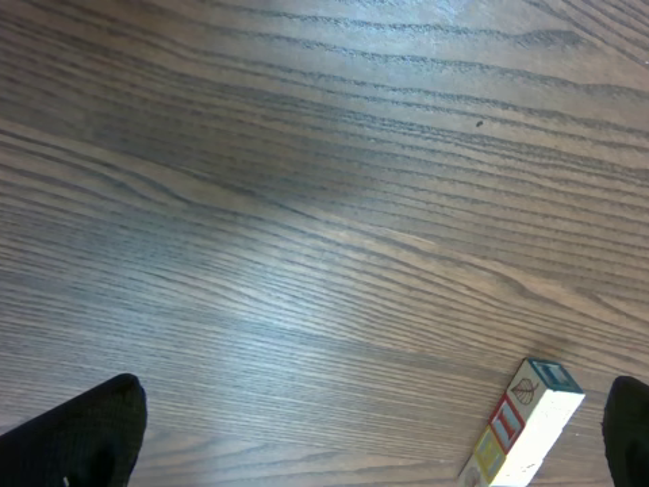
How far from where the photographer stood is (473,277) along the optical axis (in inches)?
9.70

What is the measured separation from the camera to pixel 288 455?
29.4 centimetres

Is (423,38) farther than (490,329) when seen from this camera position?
No

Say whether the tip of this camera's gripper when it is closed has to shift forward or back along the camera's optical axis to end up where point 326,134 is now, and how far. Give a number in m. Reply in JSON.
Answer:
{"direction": "forward", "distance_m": 0.107}

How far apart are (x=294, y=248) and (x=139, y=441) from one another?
0.141 meters

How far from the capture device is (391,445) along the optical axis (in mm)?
302

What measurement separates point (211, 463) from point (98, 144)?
207 millimetres

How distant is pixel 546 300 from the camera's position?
0.261 metres

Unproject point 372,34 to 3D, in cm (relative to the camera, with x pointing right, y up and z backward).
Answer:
(2.1, 8.8, -18.4)

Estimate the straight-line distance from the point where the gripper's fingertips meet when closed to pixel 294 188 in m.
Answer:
0.133

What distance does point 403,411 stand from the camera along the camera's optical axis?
28.9 centimetres

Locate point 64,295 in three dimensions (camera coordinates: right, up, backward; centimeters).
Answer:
(-12.5, -2.5, -22.5)

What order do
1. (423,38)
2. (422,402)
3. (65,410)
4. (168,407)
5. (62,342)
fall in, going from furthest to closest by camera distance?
(422,402) > (168,407) > (62,342) > (423,38) > (65,410)

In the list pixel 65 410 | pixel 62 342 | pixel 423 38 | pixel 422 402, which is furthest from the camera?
pixel 422 402

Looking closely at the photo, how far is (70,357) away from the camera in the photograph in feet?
0.790

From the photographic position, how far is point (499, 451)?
0.940 ft

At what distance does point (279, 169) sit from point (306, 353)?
111mm

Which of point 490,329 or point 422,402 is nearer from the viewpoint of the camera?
point 490,329

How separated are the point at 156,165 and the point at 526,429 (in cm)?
26.2

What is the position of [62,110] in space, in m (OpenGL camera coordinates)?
(-0.105, 0.054, -0.187)

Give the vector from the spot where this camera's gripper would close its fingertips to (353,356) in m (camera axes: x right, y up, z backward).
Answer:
(0.009, -0.034, -0.168)

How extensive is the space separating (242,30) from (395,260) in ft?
0.429

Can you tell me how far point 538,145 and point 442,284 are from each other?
0.090 m

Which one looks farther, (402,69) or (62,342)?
(62,342)

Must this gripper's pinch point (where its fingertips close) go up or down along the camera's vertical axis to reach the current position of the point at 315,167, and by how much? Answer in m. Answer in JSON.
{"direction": "up", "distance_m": 0.070}

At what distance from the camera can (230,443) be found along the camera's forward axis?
0.928ft

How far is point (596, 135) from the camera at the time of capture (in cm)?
21.5
